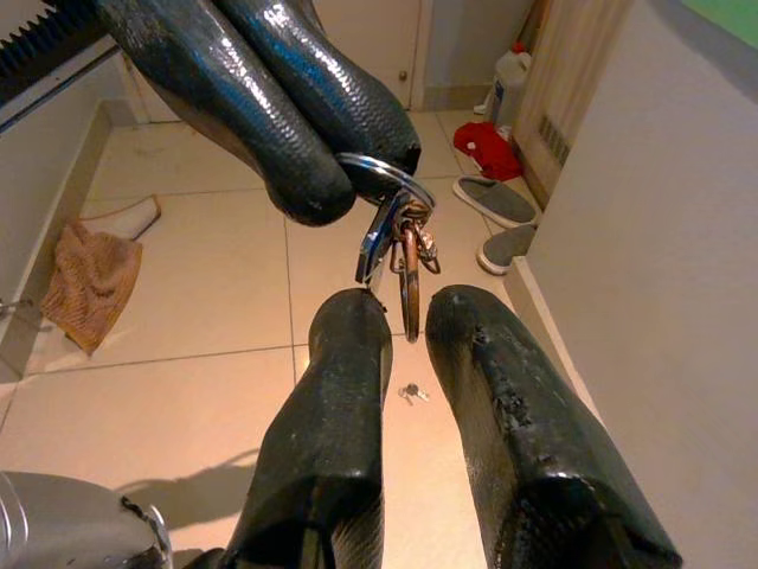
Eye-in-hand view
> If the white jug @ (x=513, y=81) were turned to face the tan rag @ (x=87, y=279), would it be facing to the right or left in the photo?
left
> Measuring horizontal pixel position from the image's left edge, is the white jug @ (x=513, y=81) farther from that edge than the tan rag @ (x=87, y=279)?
yes
